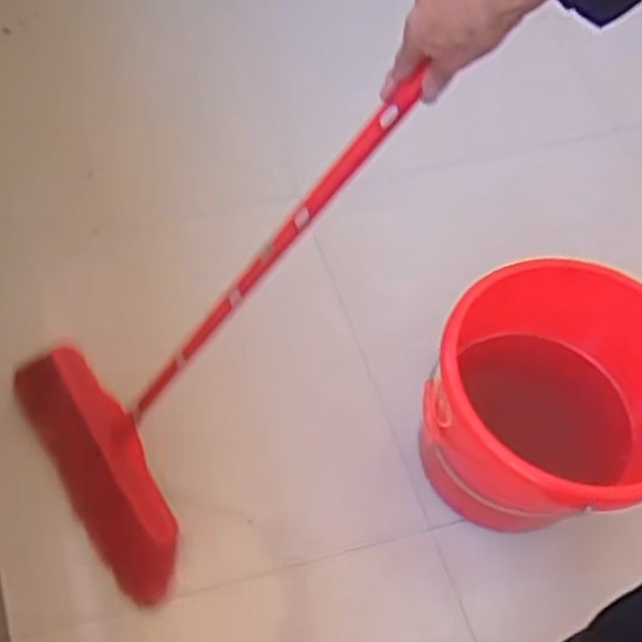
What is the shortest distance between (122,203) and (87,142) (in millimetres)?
125

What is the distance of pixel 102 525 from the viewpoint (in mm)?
989

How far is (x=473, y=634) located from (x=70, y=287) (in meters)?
0.801

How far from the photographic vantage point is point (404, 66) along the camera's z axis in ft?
2.075

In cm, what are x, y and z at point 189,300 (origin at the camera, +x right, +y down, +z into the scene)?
(-22.9, -3.4, 138.1)

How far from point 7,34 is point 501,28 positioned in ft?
3.768

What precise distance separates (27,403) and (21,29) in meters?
0.773

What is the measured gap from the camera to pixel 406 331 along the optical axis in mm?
1286

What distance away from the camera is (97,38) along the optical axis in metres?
1.486

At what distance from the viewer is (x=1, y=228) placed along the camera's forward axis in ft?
4.118

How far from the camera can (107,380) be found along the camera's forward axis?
137.0 cm

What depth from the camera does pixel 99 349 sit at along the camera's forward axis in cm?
135.0

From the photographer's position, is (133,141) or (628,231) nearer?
(133,141)

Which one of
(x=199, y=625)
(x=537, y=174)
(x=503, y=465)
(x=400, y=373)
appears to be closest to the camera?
(x=503, y=465)

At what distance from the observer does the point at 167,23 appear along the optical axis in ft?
5.072

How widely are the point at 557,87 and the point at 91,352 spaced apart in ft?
2.828

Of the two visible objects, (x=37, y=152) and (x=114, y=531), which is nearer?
(x=114, y=531)

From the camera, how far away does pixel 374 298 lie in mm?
1280

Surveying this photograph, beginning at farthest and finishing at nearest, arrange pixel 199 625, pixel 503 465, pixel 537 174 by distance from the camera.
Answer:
pixel 199 625 > pixel 537 174 > pixel 503 465

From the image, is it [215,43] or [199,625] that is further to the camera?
[199,625]

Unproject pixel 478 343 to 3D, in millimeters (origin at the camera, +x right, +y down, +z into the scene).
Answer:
(198, 33, 1104)

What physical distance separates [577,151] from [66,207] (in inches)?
33.48

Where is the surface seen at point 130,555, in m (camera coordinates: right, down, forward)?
(-0.242, 0.296, 0.986)
